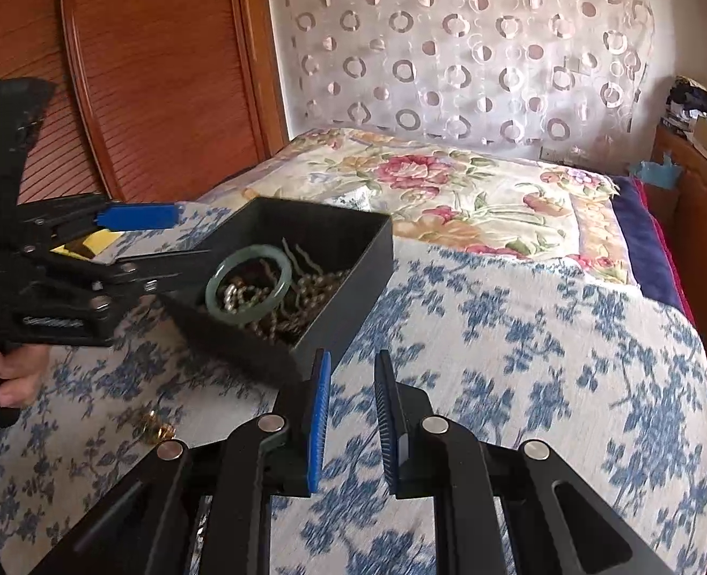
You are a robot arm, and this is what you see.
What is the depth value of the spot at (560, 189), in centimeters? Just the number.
93.7
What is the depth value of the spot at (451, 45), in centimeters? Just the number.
145.1
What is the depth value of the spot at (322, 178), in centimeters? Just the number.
108.4
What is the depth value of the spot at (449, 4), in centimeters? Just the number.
127.3
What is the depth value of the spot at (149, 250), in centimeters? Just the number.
34.6
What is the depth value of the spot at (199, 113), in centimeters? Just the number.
96.0
